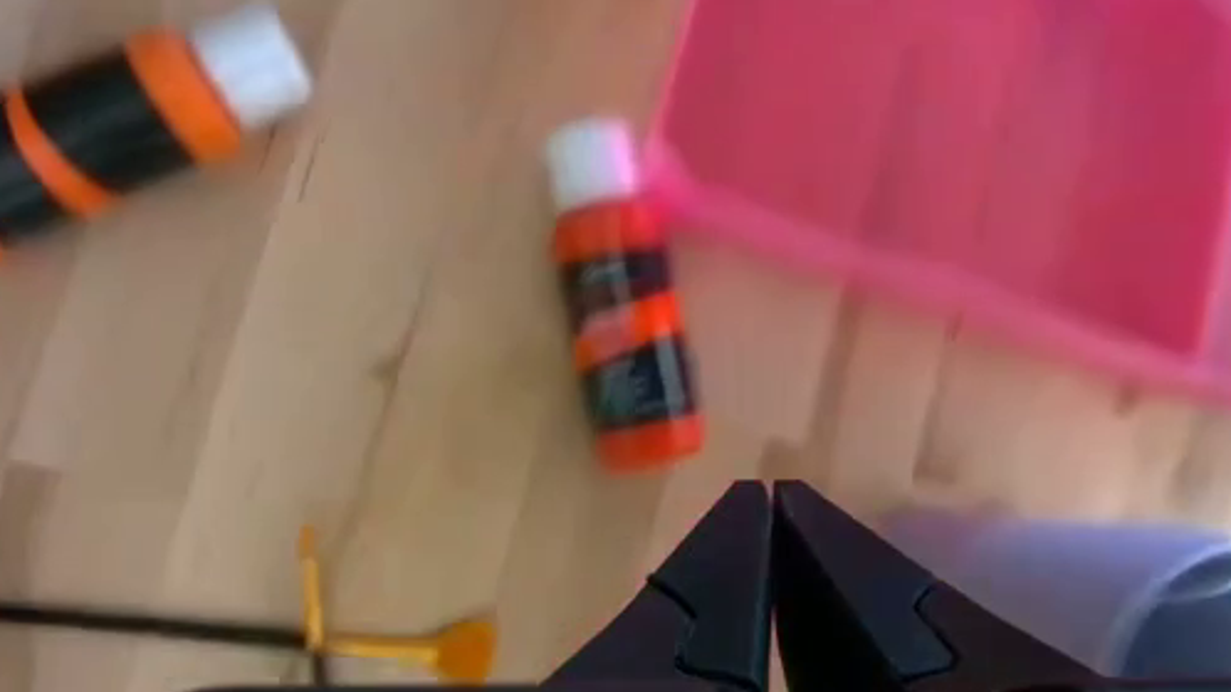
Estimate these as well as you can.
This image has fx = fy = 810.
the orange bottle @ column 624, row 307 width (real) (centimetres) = 3
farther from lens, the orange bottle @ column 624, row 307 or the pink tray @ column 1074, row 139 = pink tray
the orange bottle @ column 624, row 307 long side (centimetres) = 10
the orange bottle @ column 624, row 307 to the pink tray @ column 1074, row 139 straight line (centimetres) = 20
